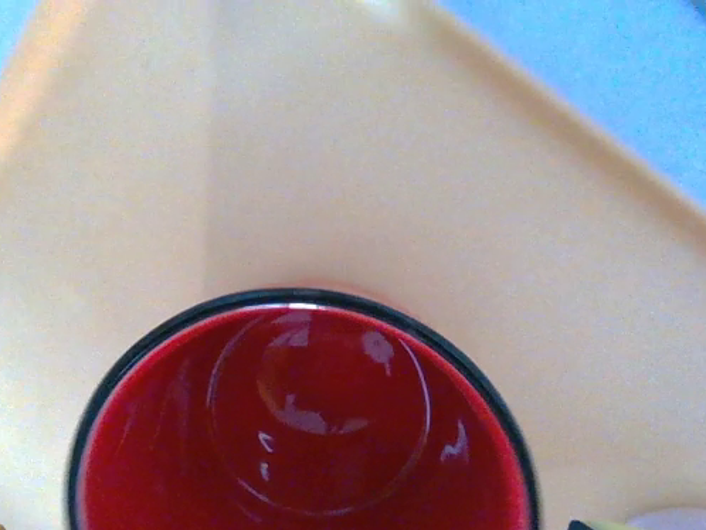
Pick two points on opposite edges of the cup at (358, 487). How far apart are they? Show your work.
True size ≈ 8.3 cm
Endpoints: (70, 487), (530, 487)
Size in pixels = 530 − 70 = 460 px
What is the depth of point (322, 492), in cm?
18.1
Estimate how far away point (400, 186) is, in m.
0.168
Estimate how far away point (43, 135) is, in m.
0.178
